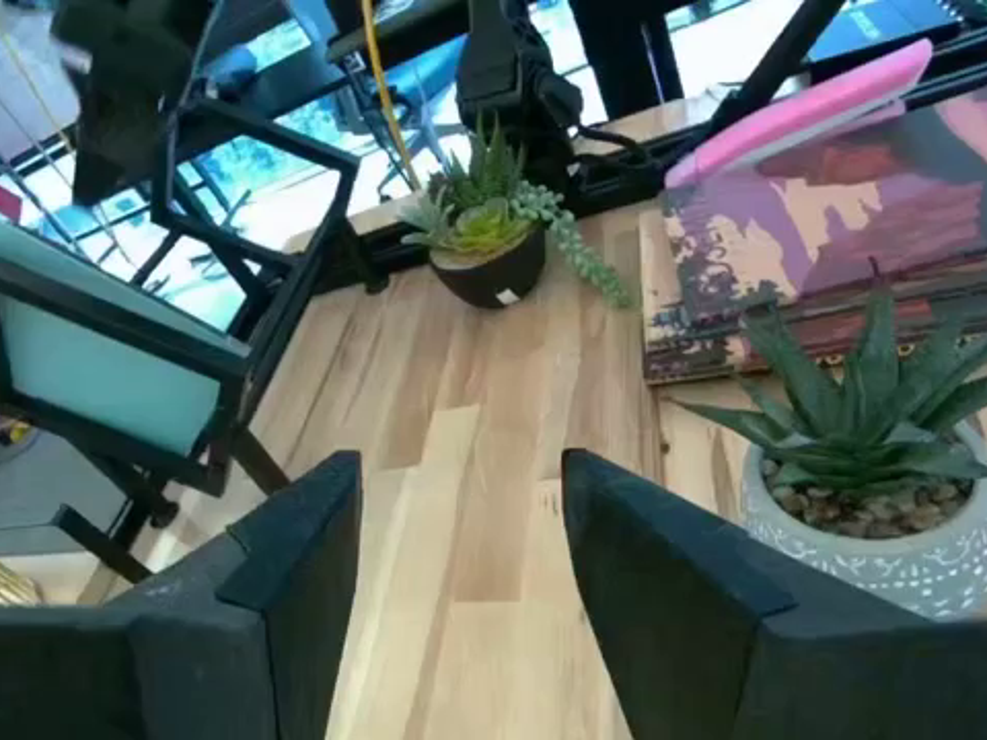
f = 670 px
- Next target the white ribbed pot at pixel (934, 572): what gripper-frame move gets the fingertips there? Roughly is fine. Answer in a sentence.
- The fingertips need to go 8 in to the right, 4 in down and 5 in forward.
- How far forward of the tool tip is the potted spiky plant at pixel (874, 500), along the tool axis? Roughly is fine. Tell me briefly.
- Roughly 6 in ahead of the tips.
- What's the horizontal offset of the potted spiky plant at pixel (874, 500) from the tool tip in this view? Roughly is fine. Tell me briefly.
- Probably 8 in to the right.
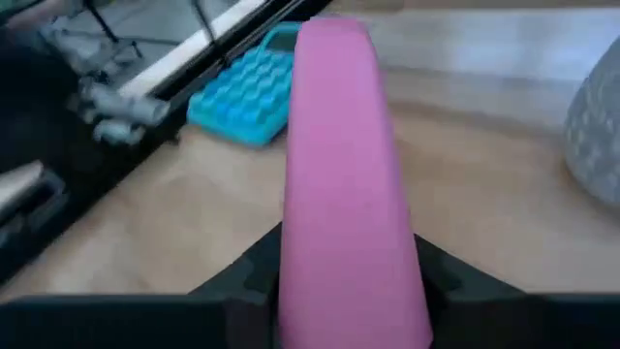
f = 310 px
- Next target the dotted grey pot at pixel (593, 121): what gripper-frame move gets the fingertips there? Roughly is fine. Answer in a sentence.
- The fingertips need to go 5 in to the right, 1 in up and 2 in forward.
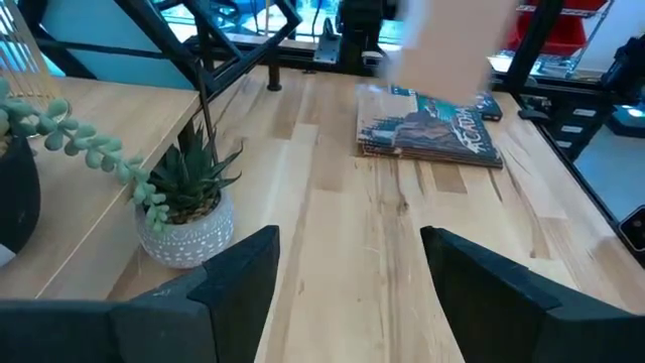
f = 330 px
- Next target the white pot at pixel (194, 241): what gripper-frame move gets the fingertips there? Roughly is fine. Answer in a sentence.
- The fingertips need to go 5 in to the left, 4 in down and 7 in forward.
